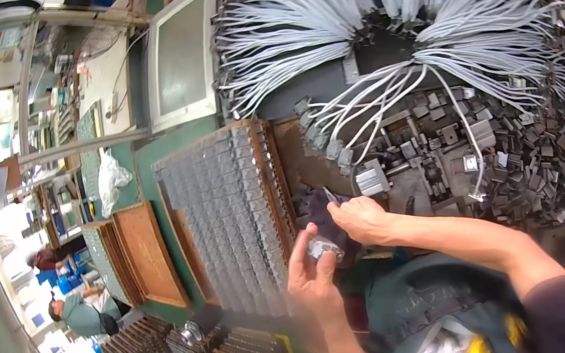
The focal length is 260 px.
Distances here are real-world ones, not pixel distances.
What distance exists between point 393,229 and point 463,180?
0.689 ft

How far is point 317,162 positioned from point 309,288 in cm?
36.9

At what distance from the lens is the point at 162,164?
69.8 centimetres

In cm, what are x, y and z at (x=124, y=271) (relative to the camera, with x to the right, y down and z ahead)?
(-90.3, 48.5, 116.6)

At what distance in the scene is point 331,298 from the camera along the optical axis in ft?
1.032

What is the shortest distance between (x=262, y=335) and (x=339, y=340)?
1.996 m

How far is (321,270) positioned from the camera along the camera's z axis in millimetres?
320

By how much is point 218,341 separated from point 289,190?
6.605ft

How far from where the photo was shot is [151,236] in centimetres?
97.9

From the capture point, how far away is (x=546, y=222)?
368 mm

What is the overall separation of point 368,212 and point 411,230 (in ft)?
0.282

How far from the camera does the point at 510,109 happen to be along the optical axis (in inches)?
15.20

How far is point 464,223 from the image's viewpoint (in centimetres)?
30.2

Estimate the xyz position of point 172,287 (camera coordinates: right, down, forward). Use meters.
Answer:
(-0.509, 0.470, 0.999)

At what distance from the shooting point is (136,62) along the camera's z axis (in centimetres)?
99.2

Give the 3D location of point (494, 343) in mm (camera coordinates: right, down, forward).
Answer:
(230, 187, 168)

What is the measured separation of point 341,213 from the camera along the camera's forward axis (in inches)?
17.65
